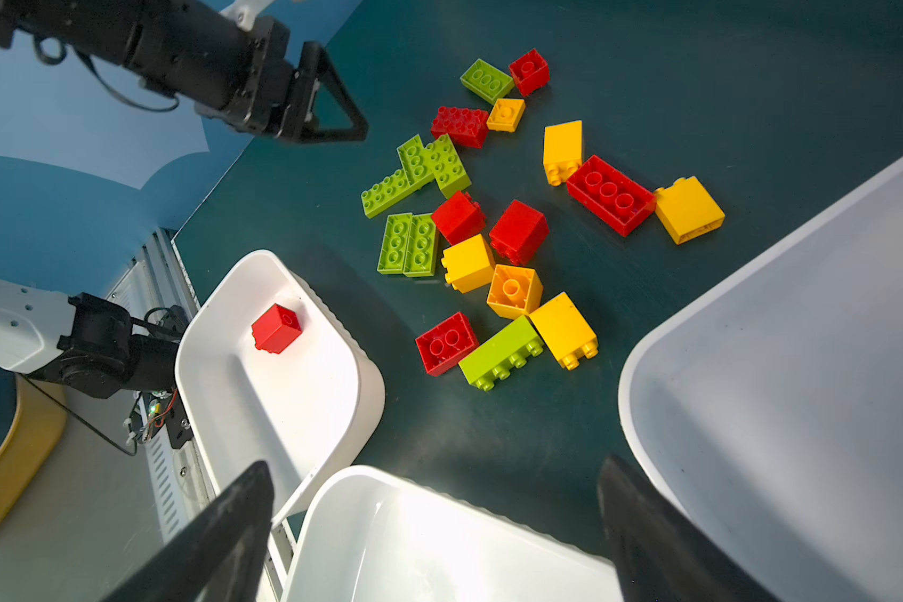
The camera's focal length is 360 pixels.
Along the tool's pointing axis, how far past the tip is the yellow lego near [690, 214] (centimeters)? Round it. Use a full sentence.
Moving straight along its axis, the tool tip reaches the level of the yellow lego near [690, 214] after 19 cm.

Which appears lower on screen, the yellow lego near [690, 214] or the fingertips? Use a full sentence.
In the photo, the fingertips appear lower than the yellow lego near [690, 214].

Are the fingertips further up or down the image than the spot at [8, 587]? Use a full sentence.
The fingertips are further up in the image.

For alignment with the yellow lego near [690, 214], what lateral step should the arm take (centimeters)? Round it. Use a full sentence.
To be in line with the yellow lego near [690, 214], the fingertips should slide 20 cm to the right.

